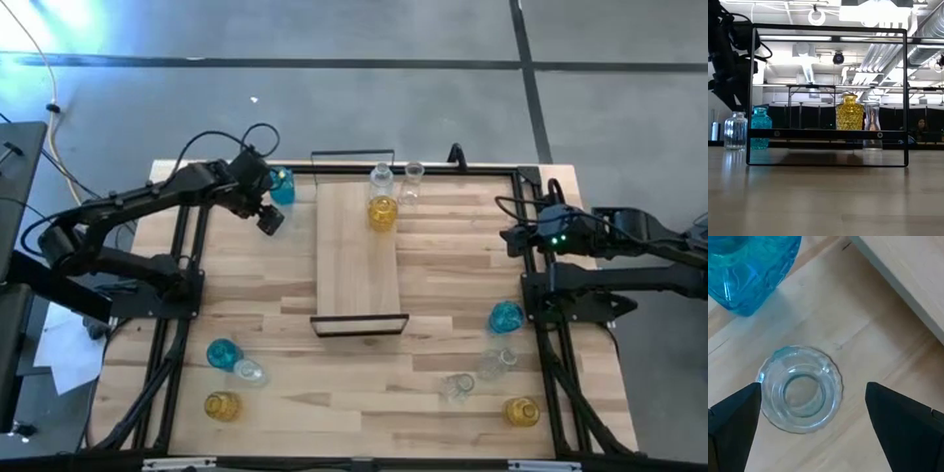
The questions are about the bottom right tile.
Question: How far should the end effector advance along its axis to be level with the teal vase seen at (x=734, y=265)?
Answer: Something like 37 mm.

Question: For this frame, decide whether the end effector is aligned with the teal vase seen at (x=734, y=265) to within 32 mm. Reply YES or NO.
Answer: NO

